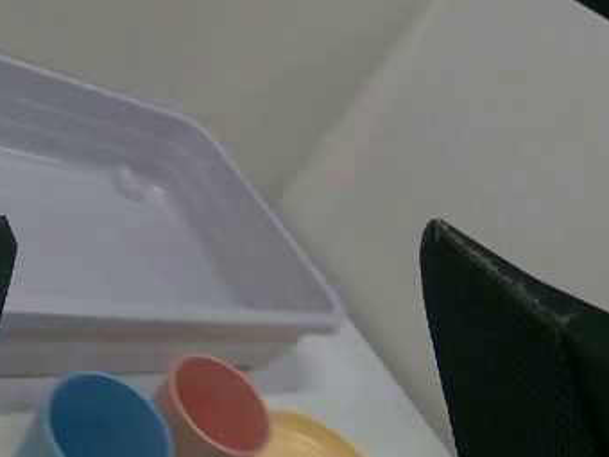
[request] is the blue cup @ column 94, row 456 on the left or right of the robot's hand in this shot?
[reply] Left.
[request] Pretend the robot grabs the red cup @ column 214, row 411 and brings it to the blue cup @ column 94, row 456. Does the gripper carry it left or right in the frame?
[reply] Left.
[request] Moving the gripper 14 cm ahead, are its fingertips left short of the blue cup @ column 94, row 456? (Y/N)
[reply] N.
